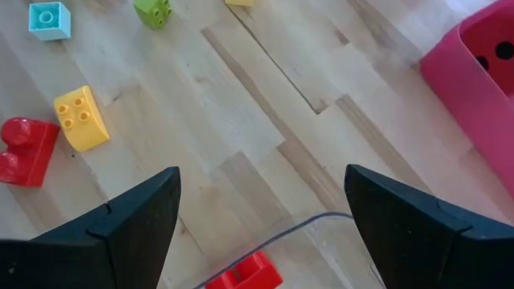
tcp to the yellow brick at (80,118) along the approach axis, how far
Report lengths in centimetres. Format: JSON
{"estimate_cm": 15.9}
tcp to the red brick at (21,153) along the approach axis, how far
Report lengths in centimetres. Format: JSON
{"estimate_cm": 13.5}
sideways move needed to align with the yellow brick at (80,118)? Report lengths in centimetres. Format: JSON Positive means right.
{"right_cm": -16.8}
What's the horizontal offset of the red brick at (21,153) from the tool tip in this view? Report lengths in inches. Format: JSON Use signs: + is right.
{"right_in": -8.5}
